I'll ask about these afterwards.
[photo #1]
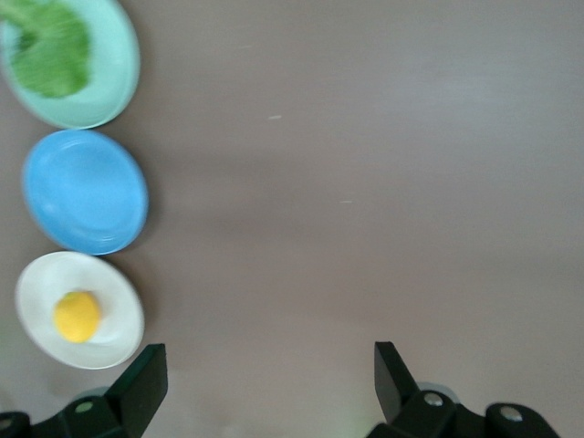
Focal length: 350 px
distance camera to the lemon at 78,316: 0.565 m
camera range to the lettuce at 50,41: 0.479 m
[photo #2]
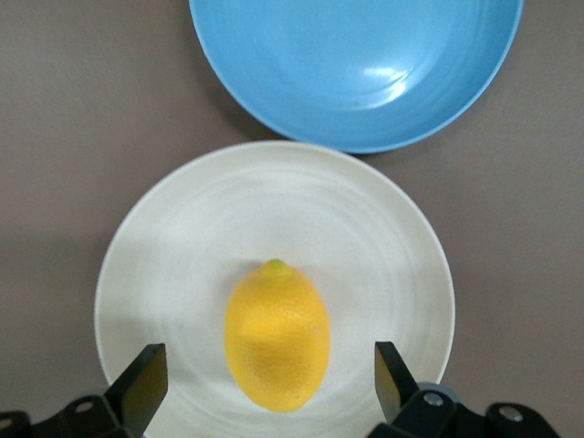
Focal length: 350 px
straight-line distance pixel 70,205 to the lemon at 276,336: 0.168 m
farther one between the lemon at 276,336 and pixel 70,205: pixel 70,205
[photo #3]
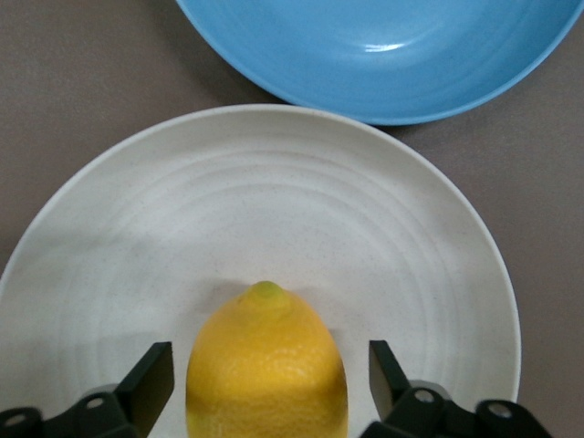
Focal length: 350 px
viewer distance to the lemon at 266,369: 0.117 m
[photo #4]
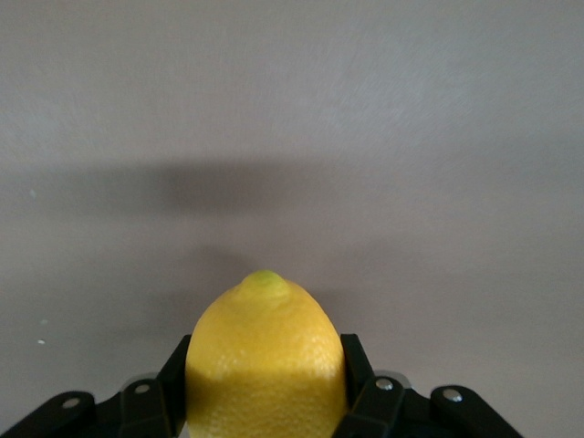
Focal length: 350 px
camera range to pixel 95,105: 0.196 m
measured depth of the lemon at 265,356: 0.116 m
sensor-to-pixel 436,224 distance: 0.208 m
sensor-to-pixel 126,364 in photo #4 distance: 0.230 m
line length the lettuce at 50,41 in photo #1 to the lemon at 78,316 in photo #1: 0.409 m
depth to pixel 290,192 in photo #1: 0.530 m
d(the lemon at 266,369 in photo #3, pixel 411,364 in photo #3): 0.088 m
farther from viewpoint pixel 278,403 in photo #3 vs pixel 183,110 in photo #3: pixel 183,110 in photo #3
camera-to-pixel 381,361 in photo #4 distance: 0.227 m
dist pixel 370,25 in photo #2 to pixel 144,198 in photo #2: 0.180 m
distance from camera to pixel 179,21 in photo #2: 0.228 m
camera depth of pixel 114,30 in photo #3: 0.160 m
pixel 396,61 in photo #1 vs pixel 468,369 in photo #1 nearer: pixel 396,61 in photo #1
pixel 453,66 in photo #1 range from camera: 0.456 m
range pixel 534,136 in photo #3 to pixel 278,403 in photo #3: 0.181 m
